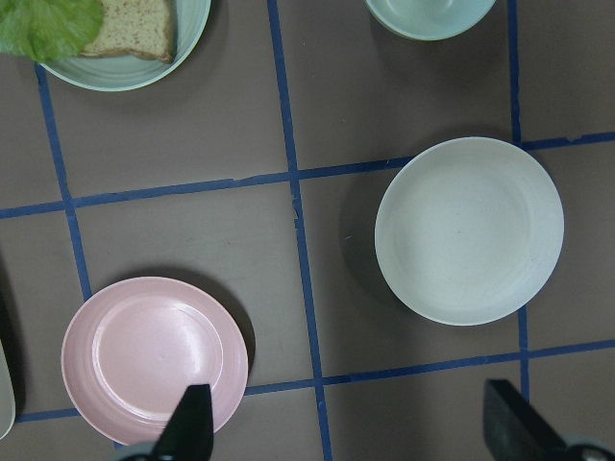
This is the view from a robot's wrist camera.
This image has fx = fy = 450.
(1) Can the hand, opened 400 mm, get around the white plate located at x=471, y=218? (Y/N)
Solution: Y.
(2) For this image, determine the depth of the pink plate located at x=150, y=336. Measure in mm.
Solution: 502 mm.
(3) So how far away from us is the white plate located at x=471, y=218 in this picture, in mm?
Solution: 488 mm.
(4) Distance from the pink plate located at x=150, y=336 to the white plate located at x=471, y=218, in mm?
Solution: 381 mm.
